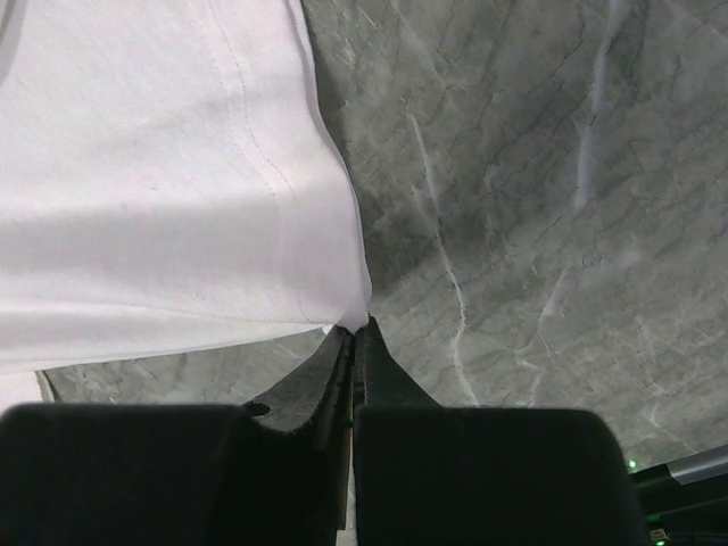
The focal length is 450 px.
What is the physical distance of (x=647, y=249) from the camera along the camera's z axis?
0.140 m

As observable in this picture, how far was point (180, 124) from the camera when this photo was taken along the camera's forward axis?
135 mm

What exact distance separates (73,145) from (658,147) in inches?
6.98

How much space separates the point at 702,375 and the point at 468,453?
18.2 centimetres

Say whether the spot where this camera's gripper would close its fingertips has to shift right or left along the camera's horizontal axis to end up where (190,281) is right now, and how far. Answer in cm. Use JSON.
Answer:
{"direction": "left", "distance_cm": 6.3}

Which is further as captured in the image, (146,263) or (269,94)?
(146,263)

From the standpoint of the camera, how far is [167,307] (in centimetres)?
17.6

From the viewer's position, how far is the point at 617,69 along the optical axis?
112 mm

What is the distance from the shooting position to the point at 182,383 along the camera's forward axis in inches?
8.42

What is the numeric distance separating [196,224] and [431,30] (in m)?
0.098

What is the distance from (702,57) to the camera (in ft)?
0.355

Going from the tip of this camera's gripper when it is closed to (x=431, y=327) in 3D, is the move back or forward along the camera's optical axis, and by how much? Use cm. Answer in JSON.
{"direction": "forward", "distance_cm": 2.2}

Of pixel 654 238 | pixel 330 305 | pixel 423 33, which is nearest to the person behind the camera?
pixel 423 33

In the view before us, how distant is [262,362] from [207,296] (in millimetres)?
43

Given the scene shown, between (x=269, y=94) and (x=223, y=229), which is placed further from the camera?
(x=223, y=229)

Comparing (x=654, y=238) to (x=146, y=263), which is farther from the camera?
(x=146, y=263)

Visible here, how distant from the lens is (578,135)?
0.123 meters

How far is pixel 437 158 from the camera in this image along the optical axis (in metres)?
0.132

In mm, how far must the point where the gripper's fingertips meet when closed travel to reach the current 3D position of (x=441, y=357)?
48

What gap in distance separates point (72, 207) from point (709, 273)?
21.8cm

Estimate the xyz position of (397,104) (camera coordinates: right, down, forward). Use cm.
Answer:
(0.7, -4.7, 12.5)

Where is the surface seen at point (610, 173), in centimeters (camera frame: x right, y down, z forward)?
(6.8, -2.8, 12.8)

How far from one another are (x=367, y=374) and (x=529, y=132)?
0.081 metres

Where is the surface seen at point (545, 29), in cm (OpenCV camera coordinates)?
(4.2, -6.0, 10.9)

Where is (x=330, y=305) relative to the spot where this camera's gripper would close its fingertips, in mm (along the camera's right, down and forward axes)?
(-10, -6, 15)

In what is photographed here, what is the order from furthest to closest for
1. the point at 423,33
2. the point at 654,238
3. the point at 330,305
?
the point at 330,305 > the point at 654,238 > the point at 423,33

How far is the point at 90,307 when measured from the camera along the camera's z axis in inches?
7.20
